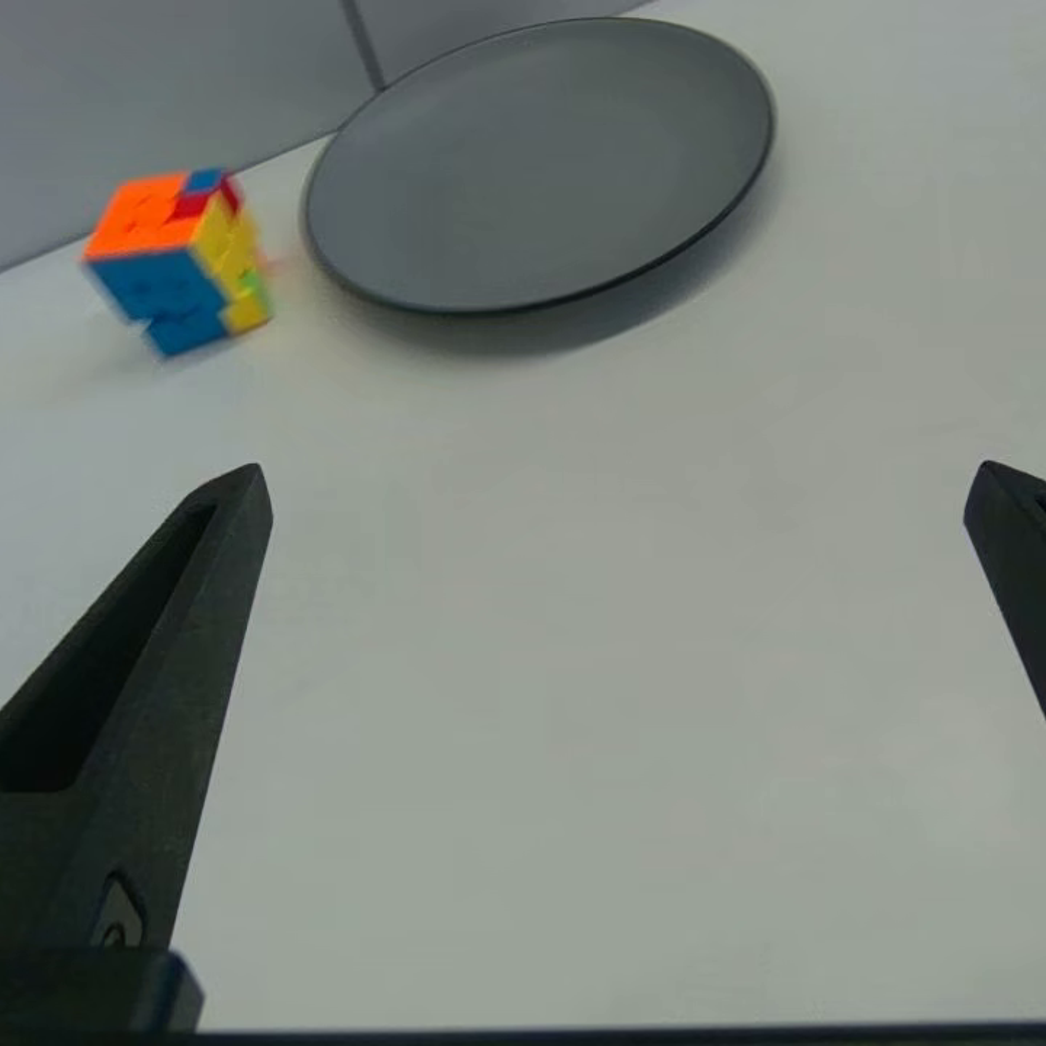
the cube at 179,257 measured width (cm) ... 7.1
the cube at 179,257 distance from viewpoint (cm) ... 40.0
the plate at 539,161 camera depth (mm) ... 457
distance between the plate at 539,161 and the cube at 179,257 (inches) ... 6.9
